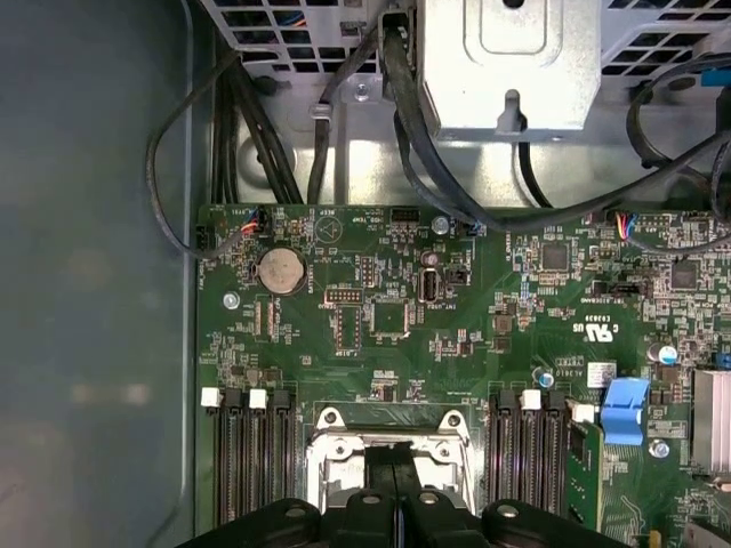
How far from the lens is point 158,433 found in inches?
6.99

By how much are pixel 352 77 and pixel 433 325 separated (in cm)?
12.2

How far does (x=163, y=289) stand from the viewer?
18.1 centimetres

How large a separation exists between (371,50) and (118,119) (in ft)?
0.320

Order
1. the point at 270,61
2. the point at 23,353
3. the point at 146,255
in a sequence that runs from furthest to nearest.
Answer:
the point at 270,61
the point at 146,255
the point at 23,353

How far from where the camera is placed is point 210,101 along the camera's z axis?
8.55 inches

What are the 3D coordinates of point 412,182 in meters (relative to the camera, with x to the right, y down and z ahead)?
(0.016, -0.032, 0.149)

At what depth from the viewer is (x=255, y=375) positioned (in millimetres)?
205

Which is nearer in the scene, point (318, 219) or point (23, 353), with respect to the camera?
point (23, 353)

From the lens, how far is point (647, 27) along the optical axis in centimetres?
16.7

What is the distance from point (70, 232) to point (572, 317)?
0.194m

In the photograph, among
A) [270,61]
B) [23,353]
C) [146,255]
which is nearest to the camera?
[23,353]

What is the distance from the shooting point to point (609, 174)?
0.708 feet

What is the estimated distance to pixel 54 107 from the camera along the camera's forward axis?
114 mm

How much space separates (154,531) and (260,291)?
104 mm

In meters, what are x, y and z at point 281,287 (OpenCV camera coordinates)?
(-0.036, 0.004, 0.200)

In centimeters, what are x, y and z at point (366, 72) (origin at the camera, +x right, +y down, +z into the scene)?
(0.1, -9.6, 21.1)

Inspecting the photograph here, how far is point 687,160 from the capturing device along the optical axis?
0.598 feet

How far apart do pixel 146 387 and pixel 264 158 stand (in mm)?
114

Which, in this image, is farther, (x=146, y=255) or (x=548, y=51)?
(x=146, y=255)

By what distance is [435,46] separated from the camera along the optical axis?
123 mm

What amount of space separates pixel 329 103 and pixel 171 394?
0.150 metres
